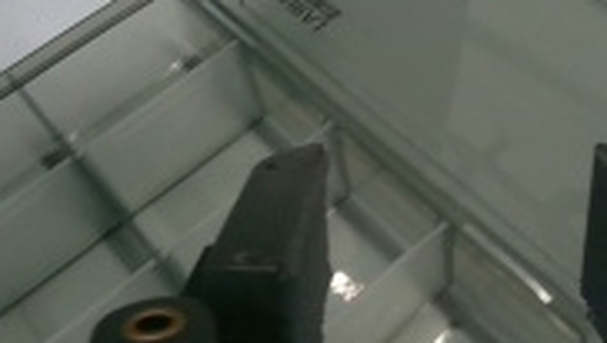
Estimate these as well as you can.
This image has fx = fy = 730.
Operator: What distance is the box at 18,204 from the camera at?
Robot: about 227mm
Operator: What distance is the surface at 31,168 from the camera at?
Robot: about 284mm
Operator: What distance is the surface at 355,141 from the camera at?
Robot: about 217mm
